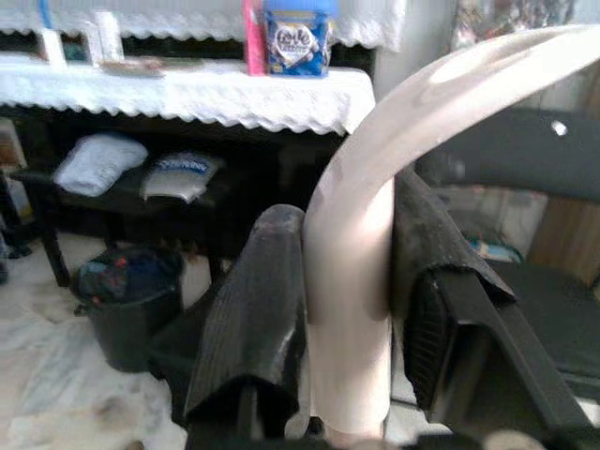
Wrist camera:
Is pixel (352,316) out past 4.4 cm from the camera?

yep

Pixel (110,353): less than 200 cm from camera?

yep

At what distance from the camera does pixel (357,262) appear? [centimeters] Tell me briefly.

7.3 cm.

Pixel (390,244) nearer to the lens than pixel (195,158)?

yep

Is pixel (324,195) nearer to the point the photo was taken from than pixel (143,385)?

yep

